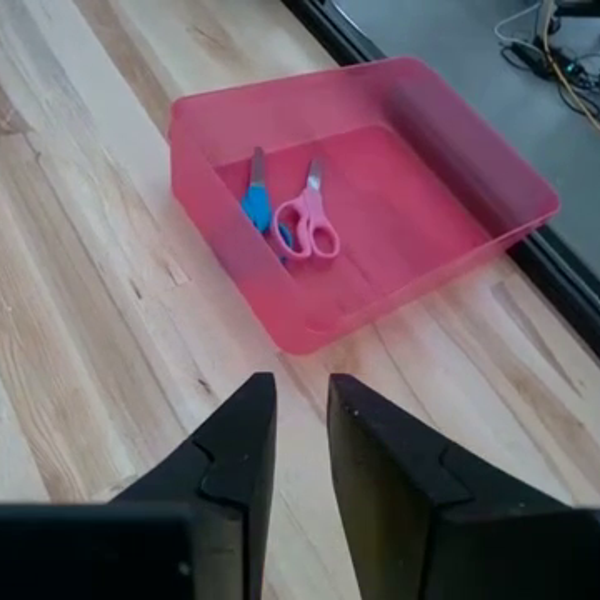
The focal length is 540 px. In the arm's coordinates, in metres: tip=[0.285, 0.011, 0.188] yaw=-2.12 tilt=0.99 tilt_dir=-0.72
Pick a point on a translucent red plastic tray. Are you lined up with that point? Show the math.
Translucent red plastic tray: at (435, 194)
Where the gripper would land if lowered straight down: (175, 564)
Error right in the picture ≈ 0.207 m
Error up in the picture ≈ 0.309 m
Picture right, in the arm's axes = (cos(yaw), sin(yaw)) = (cos(-2.12), sin(-2.12)) = (-0.522, -0.853)
Picture up, in the arm's axes = (-sin(yaw), cos(yaw)) = (0.853, -0.522)
Move = error right · picture right + error up · picture up = 0.207 · (-0.522, -0.853) + 0.309 · (0.853, -0.522) = (0.156, -0.338) m
New position = tip + move = (0.285, 0.011) + (0.156, -0.338) = (0.441, -0.327) m
Length of the move = √(0.156² + (-0.338)²) = 0.372 m
Lined up (within 0.02 m)? 0.372 ≥ 0.02, so no
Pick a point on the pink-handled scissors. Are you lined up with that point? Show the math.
Pink-handled scissors: at (315, 240)
Where the gripper would land if lowered straight down: (175, 564)
Error right in the picture ≈ 0.087 m
Error up in the picture ≈ 0.227 m
Picture right, in the arm's axes = (cos(yaw), sin(yaw)) = (cos(-2.12), sin(-2.12)) = (-0.522, -0.853)
Picture up, in the arm's axes = (-sin(yaw), cos(yaw)) = (0.853, -0.522)
Move = error right · picture right + error up · picture up = 0.087 · (-0.522, -0.853) + 0.227 · (0.853, -0.522) = (0.148, -0.193) m
New position = tip + move = (0.285, 0.011) + (0.148, -0.193) = (0.433, -0.182) m
Length of the move = √(0.148² + (-0.193)²) = 0.243 m
Lined up (within 0.02 m)? 0.243 ≥ 0.02, so no
